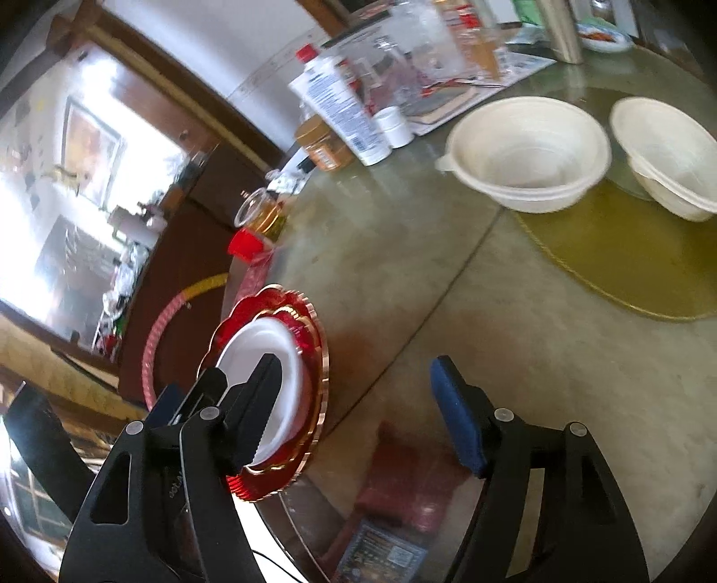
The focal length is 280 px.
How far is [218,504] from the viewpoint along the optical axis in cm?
4.4

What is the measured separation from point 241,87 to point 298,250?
165.1 cm

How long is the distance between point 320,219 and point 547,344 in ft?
1.10

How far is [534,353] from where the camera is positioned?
17.2 centimetres

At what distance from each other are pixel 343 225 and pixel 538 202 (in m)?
0.25

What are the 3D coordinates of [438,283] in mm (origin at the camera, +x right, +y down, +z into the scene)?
(77, -8, 247)

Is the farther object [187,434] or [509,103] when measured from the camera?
[509,103]

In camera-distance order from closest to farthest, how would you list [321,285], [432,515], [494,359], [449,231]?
[432,515] < [494,359] < [449,231] < [321,285]

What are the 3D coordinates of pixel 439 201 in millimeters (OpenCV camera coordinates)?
(94, -101, 285)

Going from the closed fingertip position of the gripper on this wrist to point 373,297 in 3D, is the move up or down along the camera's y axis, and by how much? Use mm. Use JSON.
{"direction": "up", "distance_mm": 32}

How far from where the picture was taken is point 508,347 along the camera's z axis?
186 mm

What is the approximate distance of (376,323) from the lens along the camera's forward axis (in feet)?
0.88

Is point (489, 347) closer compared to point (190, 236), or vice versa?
point (489, 347)

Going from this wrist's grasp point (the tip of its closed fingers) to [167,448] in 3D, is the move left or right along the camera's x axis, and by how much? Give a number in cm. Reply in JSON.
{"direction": "left", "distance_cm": 6.0}

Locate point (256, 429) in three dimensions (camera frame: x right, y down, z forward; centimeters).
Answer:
(-3.5, 4.8, 8.5)

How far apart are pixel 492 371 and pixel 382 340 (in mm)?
106

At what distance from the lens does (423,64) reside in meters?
0.33

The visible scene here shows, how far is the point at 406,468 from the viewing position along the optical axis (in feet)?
0.55

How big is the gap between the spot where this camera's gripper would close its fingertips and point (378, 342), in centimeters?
13.0

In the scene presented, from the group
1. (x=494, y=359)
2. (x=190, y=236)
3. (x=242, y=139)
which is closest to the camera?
(x=494, y=359)

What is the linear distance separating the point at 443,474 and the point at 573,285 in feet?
0.57

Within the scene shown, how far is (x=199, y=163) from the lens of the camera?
113.4 centimetres

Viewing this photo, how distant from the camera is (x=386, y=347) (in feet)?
0.82

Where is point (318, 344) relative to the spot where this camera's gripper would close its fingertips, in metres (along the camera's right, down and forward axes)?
(-0.028, 0.002, 0.072)

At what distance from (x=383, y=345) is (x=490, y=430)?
0.18 m

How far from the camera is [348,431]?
232 mm

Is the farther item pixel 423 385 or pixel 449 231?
pixel 449 231
